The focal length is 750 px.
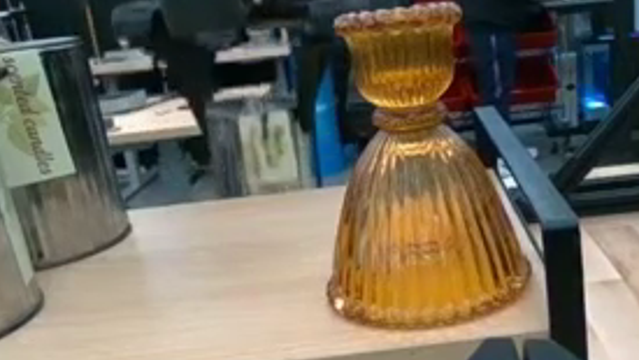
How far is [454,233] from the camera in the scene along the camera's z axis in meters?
0.223

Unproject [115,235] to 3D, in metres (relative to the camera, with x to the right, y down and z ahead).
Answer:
(-0.091, 0.026, 0.363)

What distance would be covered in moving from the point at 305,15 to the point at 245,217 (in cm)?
21.8

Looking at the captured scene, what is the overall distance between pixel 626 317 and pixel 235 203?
303 mm

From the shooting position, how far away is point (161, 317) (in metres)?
0.263

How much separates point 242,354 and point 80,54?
6.92 inches

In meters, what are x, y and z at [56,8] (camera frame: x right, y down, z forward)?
(-1.143, -0.754, 3.684)

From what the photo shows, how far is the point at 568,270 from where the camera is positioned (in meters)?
0.195

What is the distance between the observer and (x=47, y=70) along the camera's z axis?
1.056 feet

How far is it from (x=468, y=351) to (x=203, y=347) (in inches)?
3.18

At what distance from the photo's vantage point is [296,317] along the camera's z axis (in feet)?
0.796

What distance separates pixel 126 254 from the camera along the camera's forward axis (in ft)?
1.126

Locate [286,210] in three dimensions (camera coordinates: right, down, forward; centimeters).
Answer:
(-1.4, 1.5, 36.7)

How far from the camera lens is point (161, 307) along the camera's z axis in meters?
0.272

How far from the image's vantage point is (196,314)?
0.852 feet

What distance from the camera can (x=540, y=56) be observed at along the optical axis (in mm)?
3254

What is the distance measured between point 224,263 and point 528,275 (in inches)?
5.05
